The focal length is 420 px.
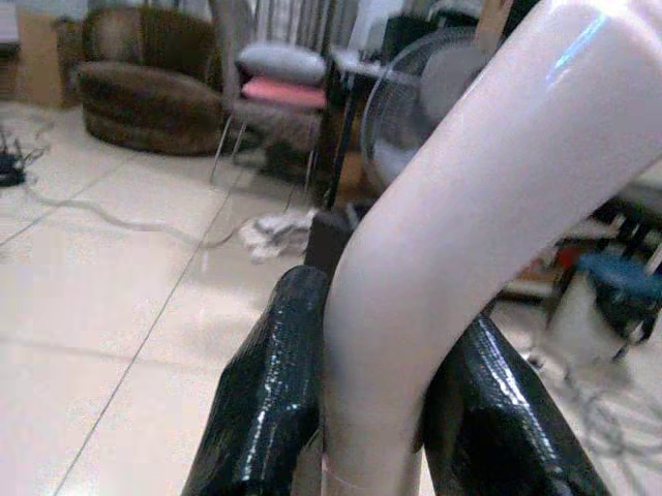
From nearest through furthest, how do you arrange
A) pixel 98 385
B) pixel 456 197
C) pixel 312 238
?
pixel 456 197
pixel 98 385
pixel 312 238

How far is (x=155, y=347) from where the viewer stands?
3.157ft

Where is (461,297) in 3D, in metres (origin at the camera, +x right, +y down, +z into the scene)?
(0.019, 0.008, 0.061)

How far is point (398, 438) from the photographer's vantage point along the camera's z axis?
72 mm

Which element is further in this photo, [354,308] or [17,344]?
[17,344]

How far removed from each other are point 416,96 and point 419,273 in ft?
3.15

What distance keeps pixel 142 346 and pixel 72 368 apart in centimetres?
13.9

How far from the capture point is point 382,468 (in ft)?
0.25

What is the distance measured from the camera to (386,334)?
6.3 centimetres

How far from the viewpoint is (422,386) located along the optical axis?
0.221ft

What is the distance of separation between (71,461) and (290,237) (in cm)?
85.1

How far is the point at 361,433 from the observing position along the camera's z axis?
0.236 feet

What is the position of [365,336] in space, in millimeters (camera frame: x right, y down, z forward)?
(6, 14, 65)

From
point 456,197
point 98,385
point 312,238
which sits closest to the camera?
point 456,197

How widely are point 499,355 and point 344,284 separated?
2.6cm

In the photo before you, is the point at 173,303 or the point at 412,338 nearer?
the point at 412,338

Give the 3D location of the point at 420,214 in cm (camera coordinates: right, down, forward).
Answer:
(1.3, -0.4, 6.1)

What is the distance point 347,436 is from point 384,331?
0.95 inches

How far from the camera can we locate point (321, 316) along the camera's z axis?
0.07 metres

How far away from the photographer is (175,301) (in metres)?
1.11

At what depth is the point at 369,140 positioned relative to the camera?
0.98m
